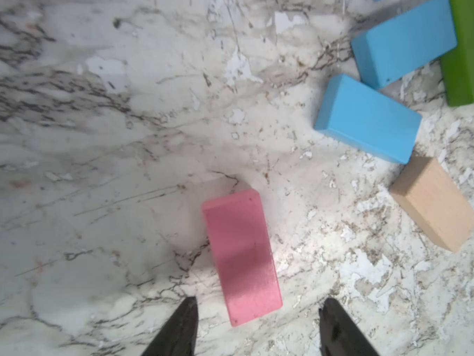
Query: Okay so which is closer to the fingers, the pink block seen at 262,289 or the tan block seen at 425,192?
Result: The pink block
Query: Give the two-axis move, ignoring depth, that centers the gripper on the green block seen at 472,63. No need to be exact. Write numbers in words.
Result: Right thirteen centimetres / up eight centimetres
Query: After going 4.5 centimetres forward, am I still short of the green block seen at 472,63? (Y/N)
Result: Y
